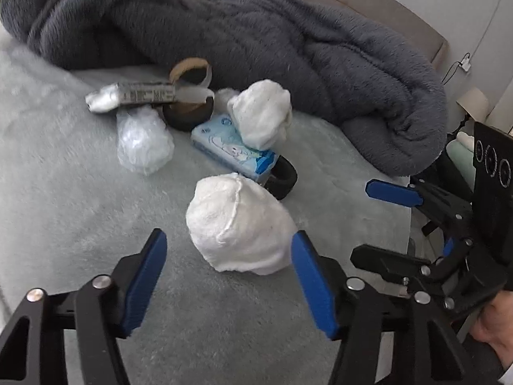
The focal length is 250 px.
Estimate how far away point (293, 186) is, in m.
0.211
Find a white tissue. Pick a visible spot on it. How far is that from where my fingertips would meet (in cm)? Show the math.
Where the fingertips would meet: at (228, 235), depth ≈ 13.1 cm
White tissue: at (238, 226), depth ≈ 11.8 cm
Forward = object depth - fingertip depth = 11.8 - 13.1 = -1.3 cm
Right of the fingertips ≈ 0.5 cm
Down from the fingertips ≈ -0.8 cm
Total distance = √(forward² + right² + down²) = √((-1.3)² + 0.5² + (-0.8)²) = 1.6 cm
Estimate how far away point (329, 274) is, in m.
0.080
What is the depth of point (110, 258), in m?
0.118
